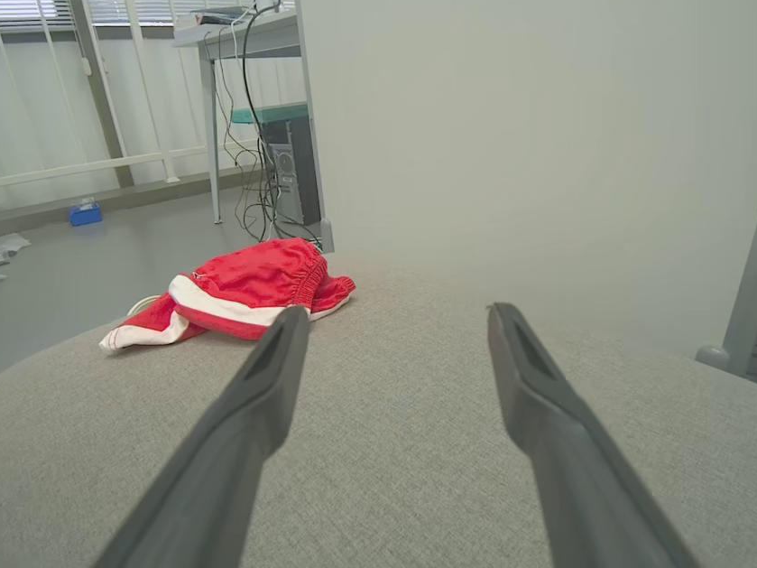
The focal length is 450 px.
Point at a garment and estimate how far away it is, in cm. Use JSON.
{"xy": [230, 298], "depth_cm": 42.9}
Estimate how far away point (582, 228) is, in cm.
67.3
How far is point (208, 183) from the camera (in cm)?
274.2
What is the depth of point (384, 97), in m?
0.908
